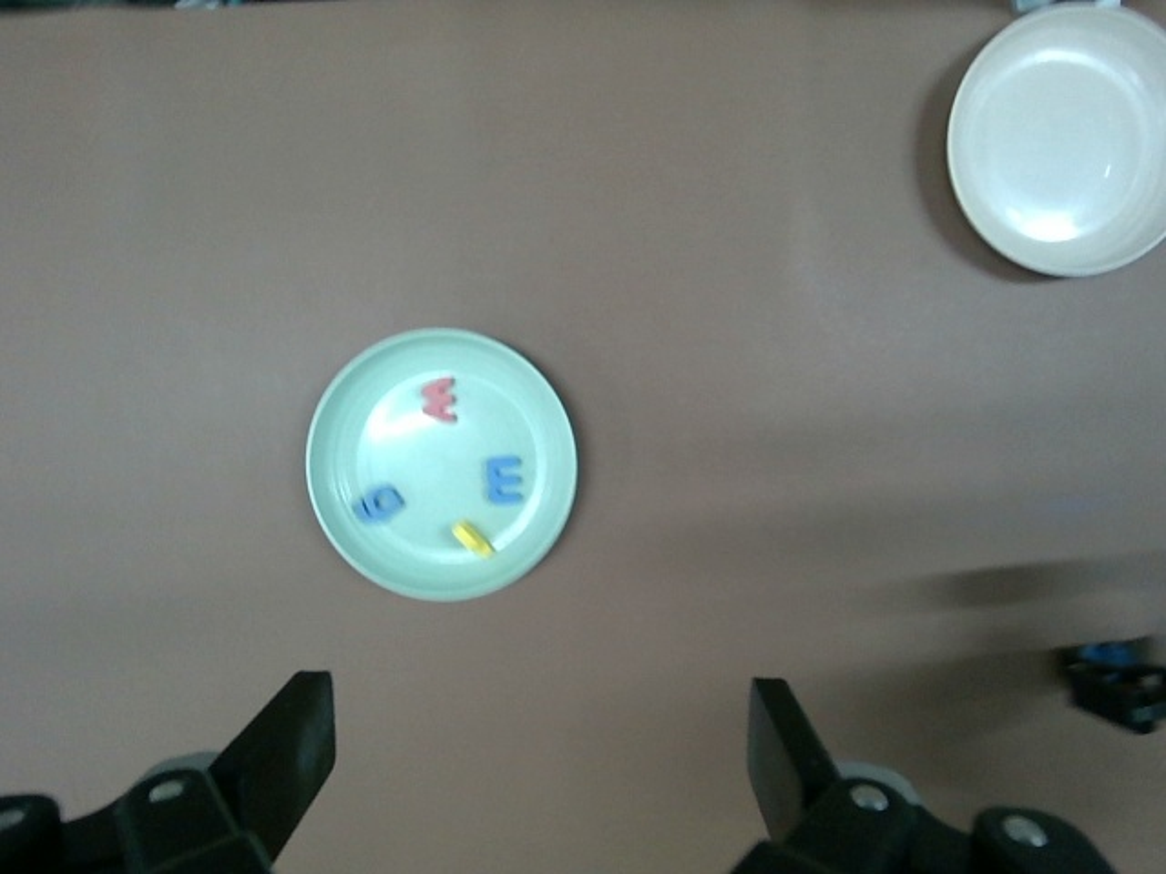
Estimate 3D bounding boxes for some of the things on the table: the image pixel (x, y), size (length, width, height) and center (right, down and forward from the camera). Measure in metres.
1. mint green plate: [441, 465]; [0.199, 0.195, 0.020]; [-0.105, 0.021, 0.538] m

